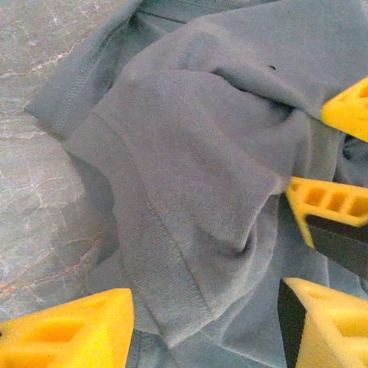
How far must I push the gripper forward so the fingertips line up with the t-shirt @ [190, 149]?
About 0.062 m.
